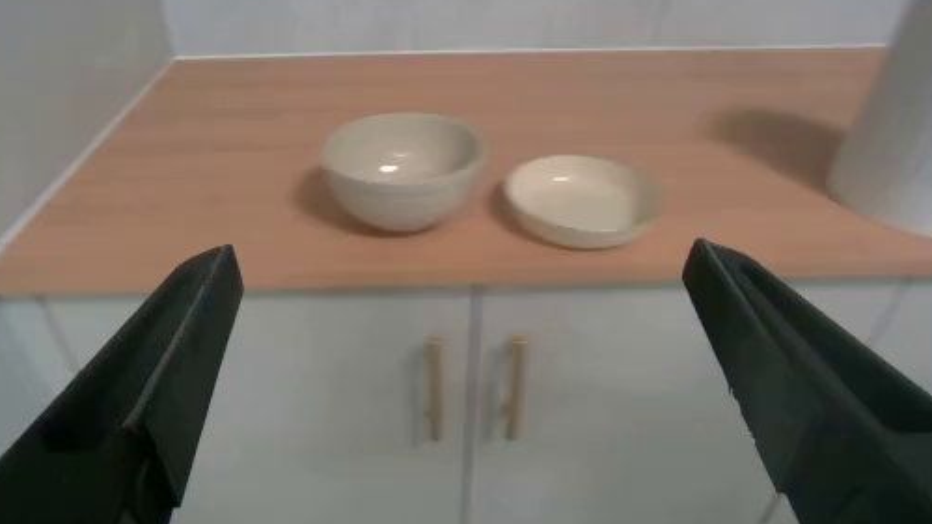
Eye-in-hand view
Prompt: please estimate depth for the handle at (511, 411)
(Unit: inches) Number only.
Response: 23.9

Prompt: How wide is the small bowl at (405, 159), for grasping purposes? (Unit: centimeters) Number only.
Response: 11.8

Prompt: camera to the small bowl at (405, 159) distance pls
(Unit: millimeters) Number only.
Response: 575

